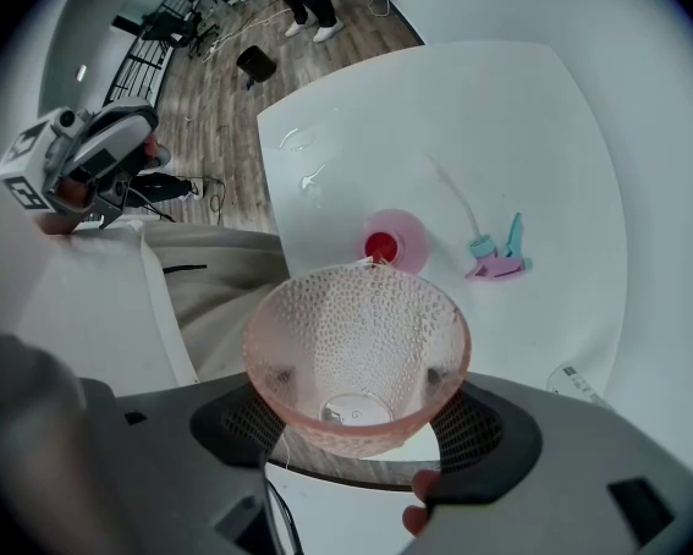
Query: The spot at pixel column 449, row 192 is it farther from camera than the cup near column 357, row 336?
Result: Yes
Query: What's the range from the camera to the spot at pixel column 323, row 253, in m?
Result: ~0.287 metres
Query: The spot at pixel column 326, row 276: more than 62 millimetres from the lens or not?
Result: Yes
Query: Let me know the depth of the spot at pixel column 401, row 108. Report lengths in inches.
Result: ~8.3 inches
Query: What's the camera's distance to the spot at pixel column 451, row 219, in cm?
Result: ~21.9 centimetres
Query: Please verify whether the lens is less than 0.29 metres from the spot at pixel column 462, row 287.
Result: Yes
